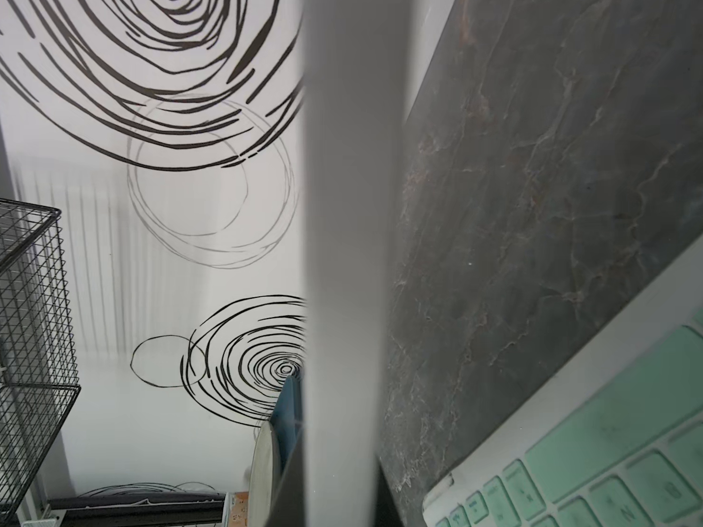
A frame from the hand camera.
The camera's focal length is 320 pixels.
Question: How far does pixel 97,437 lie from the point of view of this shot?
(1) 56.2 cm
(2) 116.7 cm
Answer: 1

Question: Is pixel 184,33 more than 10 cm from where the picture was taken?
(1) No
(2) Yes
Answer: 2

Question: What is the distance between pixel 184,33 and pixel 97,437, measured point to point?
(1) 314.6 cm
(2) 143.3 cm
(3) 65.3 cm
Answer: 3

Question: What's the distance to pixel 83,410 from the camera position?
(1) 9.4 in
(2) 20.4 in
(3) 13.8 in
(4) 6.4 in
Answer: 2

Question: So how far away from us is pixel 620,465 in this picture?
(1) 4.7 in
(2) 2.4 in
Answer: 1

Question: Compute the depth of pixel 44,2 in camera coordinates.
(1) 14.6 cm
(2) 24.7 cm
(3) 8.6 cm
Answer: 2

